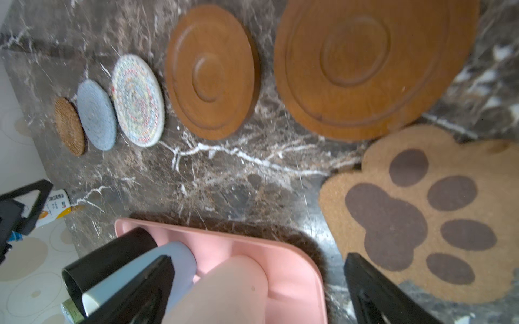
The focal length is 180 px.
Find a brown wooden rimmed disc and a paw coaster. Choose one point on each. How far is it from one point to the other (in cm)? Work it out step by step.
Brown wooden rimmed disc: pixel (213, 81), depth: about 17.1 cm
Paw coaster: pixel (424, 212), depth: about 12.2 cm
Difference in the image plane: about 18.4 cm
Depth difference = 17.1 - 12.2 = 4.9 cm
Straight-line distance = sqrt(difference in the image plane^2 + depth difference^2) = sqrt(18.4^2 + 4.9^2) = 19.0 cm
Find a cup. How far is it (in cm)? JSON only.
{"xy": [83, 273], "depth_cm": 23.5}
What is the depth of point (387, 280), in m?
0.073
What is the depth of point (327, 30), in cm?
12.0
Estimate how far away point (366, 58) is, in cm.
11.3
